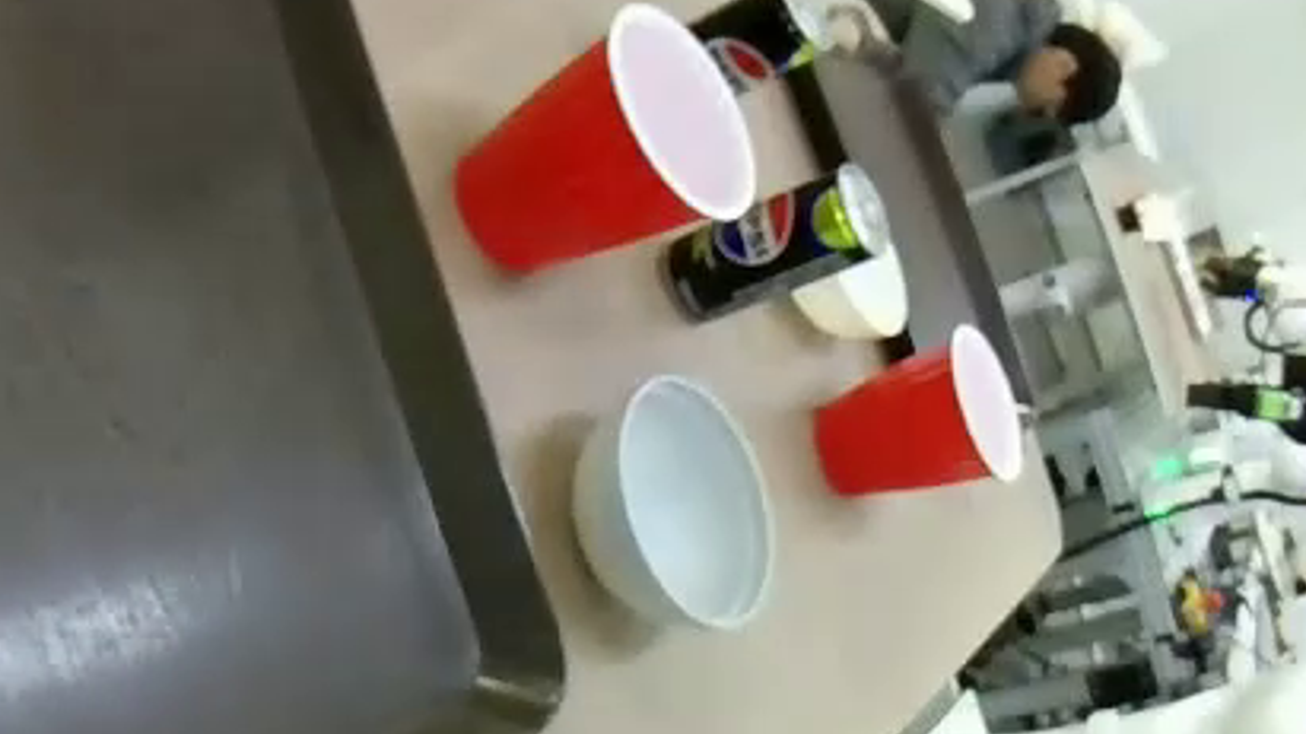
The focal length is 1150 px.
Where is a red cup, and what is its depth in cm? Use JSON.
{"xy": [624, 150], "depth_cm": 42.8}
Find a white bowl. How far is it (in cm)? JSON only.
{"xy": [668, 494], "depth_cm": 52.4}
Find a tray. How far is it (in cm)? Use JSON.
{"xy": [109, 532], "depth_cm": 31.2}
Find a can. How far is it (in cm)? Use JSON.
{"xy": [815, 230], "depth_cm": 56.2}
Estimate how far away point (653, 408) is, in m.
0.506
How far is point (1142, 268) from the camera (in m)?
2.239
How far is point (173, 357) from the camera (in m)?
0.346
